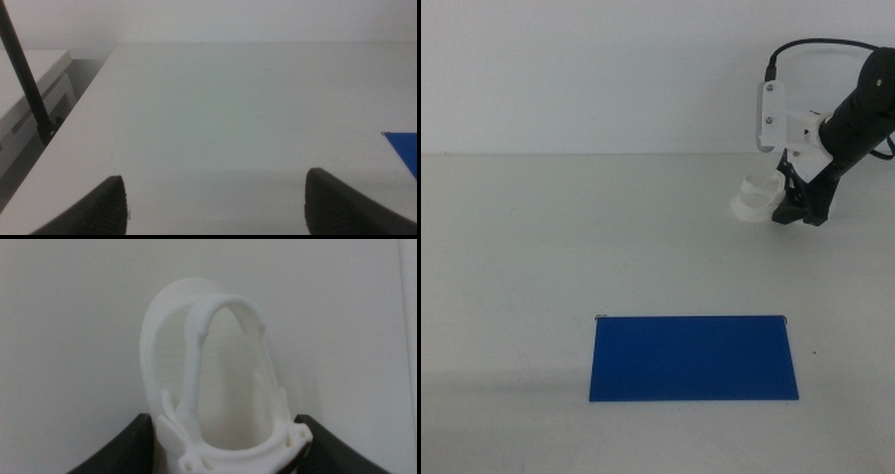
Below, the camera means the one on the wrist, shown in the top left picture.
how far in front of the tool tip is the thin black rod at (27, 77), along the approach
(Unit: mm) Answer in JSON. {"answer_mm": 288}
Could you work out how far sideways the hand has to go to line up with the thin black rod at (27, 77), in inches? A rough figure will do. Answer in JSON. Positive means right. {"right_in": -10}
